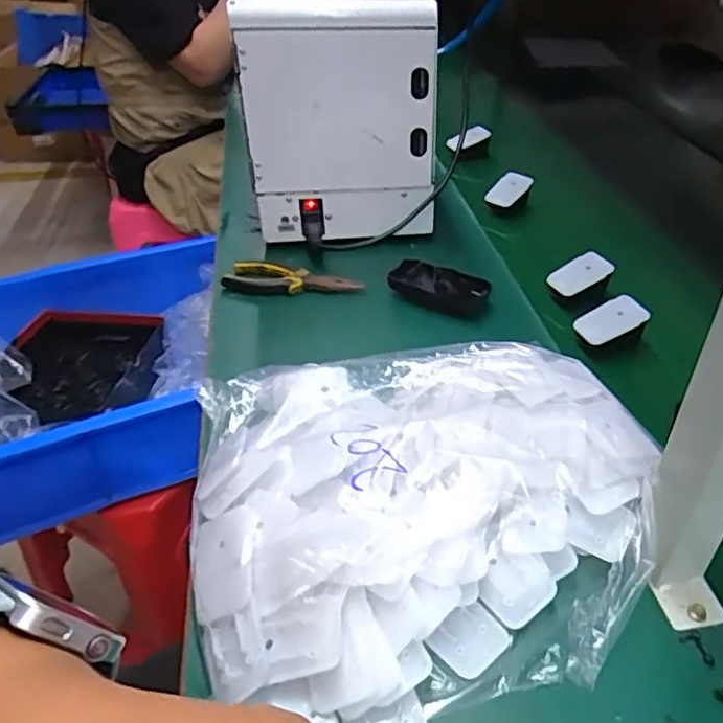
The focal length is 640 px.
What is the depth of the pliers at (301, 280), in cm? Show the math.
Opposite edges: (223, 275), (363, 286)
Real span parallel to the image plane ~ 15.9 cm
Span in pixels = sqrt((363 - 223)**2 + (286 - 275)**2) = 140 px
Distance = focal length * real span / span in pixels = 640 * 15.9 / 140 = 72.7 cm
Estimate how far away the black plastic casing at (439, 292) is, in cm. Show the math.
Opposite edges: (388, 273), (487, 303)
Real span parallel to the image plane ~ 11.5 cm
Span in pixels = sqrt((487 - 388)**2 + (303 - 273)**2) = 103 px
Distance = focal length * real span / span in pixels = 640 * 11.5 / 103 = 71.5 cm
